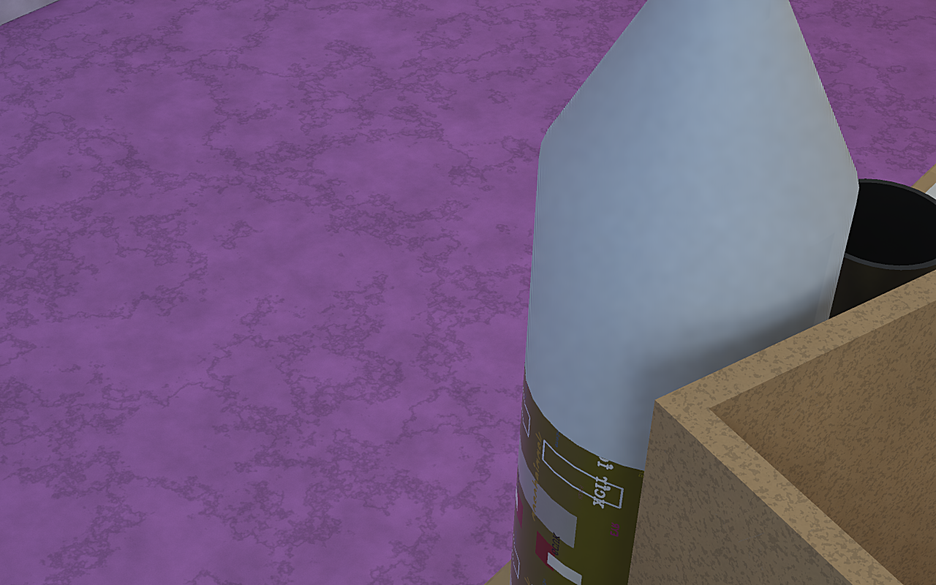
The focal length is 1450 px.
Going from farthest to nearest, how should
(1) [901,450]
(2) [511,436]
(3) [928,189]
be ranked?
(2) [511,436] > (3) [928,189] > (1) [901,450]

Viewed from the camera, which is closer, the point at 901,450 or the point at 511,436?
the point at 901,450

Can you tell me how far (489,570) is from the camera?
146.2 centimetres

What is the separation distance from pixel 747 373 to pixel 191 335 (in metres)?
1.428

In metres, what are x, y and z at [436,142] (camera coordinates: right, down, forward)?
(-0.044, -0.212, 2.060)

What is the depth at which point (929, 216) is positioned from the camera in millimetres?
653

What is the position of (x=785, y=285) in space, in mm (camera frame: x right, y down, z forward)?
(83, -2, 379)

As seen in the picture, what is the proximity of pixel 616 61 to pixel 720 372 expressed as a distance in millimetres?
86

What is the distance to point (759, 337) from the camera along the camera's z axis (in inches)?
15.28

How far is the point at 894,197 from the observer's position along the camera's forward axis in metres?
0.661

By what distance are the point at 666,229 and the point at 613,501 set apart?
99 millimetres

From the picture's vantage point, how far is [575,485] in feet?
1.431

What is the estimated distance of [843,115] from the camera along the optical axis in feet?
7.038

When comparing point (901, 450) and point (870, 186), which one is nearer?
point (901, 450)

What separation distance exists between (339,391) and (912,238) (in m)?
1.063

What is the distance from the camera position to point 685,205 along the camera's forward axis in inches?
14.44

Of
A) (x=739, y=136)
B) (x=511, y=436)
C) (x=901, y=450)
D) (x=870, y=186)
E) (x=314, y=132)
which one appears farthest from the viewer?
(x=314, y=132)

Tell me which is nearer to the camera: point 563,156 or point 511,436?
point 563,156

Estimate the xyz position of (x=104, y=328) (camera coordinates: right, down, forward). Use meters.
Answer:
(-0.432, 0.043, 1.732)

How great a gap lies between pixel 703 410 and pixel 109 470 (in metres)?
1.296

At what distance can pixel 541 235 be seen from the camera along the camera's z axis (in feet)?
1.330

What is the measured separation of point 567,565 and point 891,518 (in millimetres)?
100

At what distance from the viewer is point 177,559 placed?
1462 mm
